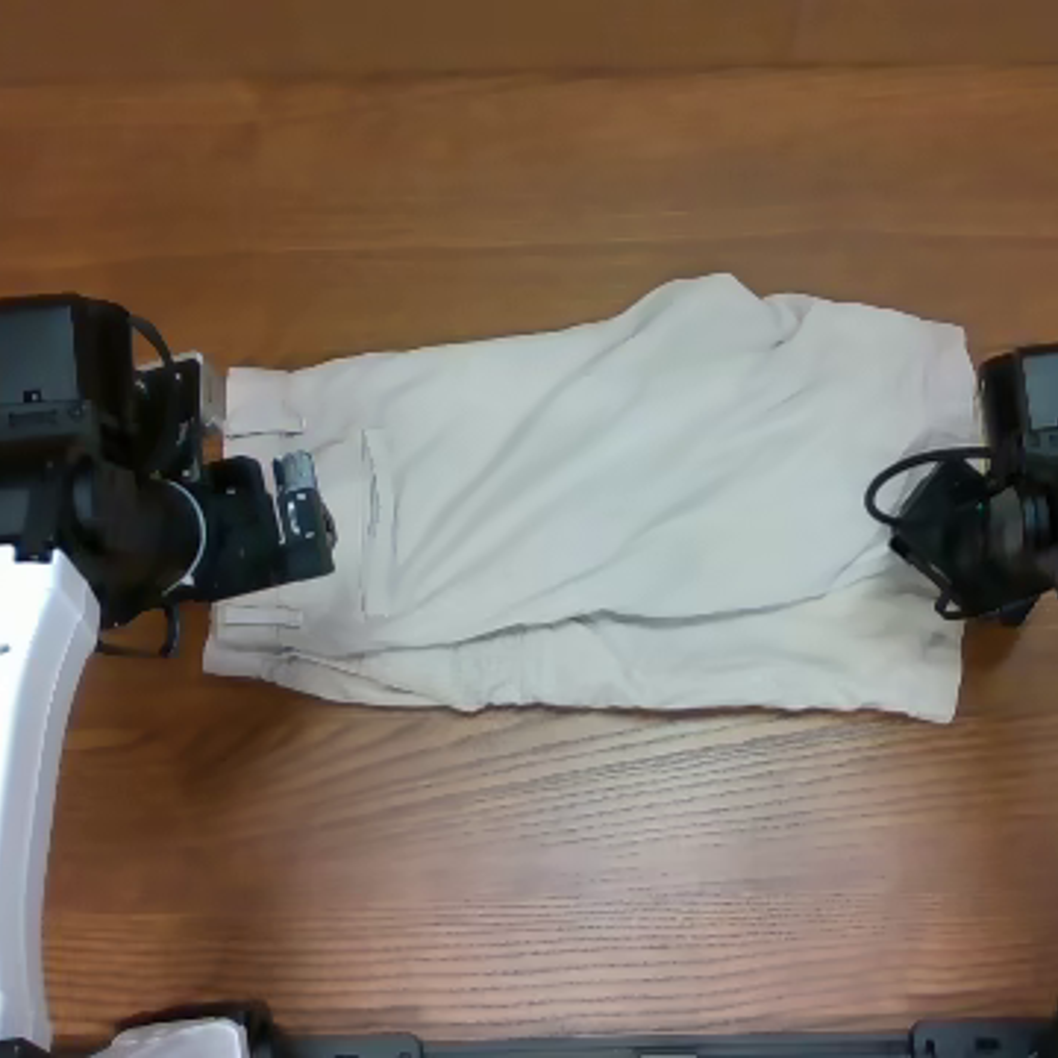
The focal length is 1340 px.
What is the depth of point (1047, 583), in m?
0.849
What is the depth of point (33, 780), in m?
0.462
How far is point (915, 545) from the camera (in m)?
0.835
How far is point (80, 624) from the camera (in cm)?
50.3
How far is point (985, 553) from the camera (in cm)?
78.9
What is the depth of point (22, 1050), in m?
0.388
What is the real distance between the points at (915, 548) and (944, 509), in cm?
3.2
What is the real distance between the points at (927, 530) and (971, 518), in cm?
3.8
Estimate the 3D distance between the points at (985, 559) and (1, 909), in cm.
56.6
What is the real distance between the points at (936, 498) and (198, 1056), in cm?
52.4
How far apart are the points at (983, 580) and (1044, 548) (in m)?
0.139
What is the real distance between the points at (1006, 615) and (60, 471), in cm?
57.2
